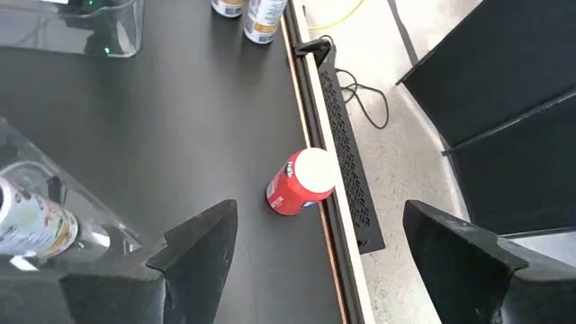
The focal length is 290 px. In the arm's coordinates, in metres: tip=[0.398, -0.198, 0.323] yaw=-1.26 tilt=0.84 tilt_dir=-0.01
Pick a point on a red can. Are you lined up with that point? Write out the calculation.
Red can: at (301, 185)
Going straight down, the gripper lands at: (220, 271)
Error right in the image ~ 0.067 m
Error up in the image ~ 0.085 m
Image right, in the arm's axes = (cos(yaw), sin(yaw)) = (cos(-1.26), sin(-1.26)) = (0.306, -0.952)
Image up, in the arm's axes = (-sin(yaw), cos(yaw)) = (0.952, 0.306)
Move = error right * image right + error up * image up = 0.067 * (0.306, -0.952) + 0.085 * (0.952, 0.306) = (0.101, -0.038) m
New position = tip + move = (0.398, -0.198) + (0.101, -0.038) = (0.499, -0.236) m
Distance to move = sqrt(0.101**2 + (-0.038)**2) = 0.108 m
Lined up (within 0.02 m)? 0.108 >= 0.02, so no
